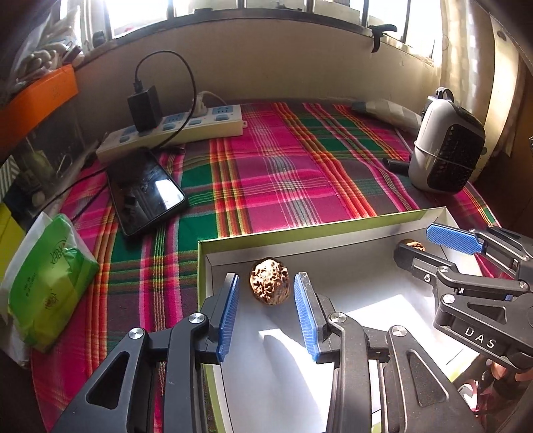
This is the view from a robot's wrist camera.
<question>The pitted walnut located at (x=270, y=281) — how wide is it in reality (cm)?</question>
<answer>Probably around 2.5 centimetres.</answer>
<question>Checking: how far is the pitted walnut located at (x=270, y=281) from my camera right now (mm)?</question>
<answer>Maybe 121 millimetres.</answer>
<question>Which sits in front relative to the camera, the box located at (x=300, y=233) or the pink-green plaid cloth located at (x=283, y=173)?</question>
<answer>It's the box.</answer>
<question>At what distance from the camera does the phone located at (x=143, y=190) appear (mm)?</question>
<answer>Approximately 198 millimetres.</answer>
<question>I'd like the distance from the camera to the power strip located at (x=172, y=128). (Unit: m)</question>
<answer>Roughly 0.258 metres from the viewpoint.</answer>
